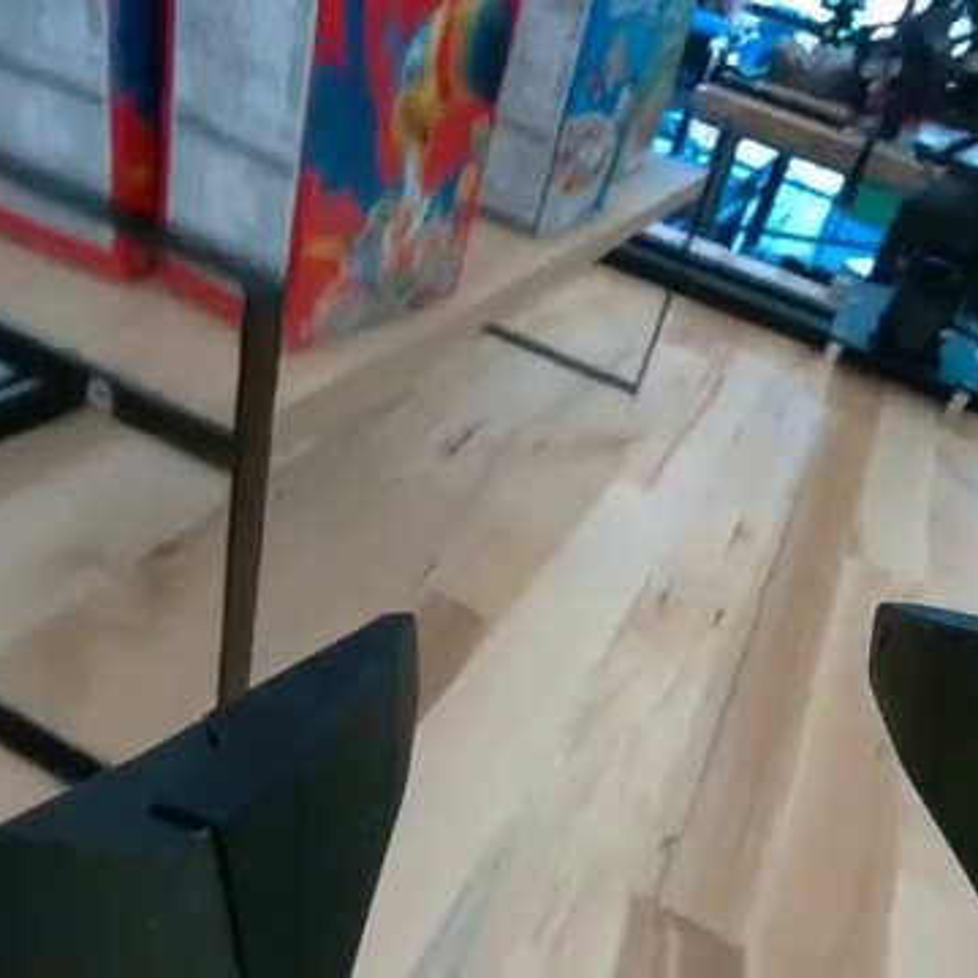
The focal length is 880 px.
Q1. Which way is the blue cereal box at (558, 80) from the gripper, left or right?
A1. left

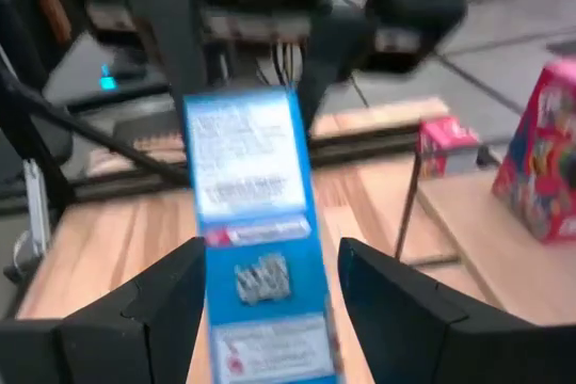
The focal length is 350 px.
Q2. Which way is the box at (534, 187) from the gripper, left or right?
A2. right

